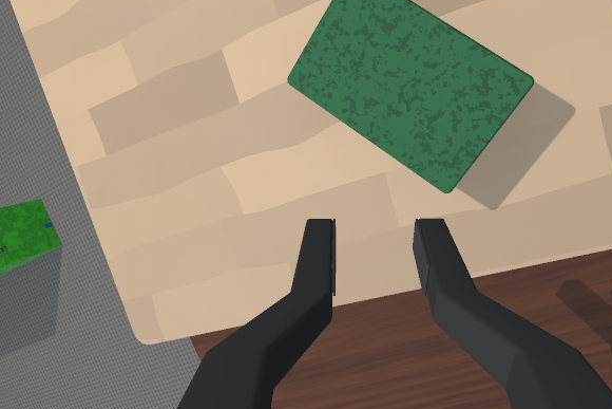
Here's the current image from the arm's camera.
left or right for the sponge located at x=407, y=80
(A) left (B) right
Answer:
B
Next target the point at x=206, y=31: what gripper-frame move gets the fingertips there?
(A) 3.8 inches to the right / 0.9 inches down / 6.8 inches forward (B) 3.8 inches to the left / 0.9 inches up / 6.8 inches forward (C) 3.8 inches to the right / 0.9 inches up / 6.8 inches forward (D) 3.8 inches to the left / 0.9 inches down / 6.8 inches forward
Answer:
B
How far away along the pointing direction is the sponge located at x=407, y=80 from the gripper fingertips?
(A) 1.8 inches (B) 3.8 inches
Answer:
B
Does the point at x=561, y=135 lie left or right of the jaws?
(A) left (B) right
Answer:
B
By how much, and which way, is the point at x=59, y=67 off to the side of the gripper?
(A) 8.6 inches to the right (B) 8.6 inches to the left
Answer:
B
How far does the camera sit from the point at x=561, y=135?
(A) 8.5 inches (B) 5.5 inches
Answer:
A
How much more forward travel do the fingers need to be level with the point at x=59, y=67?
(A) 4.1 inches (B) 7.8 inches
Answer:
B
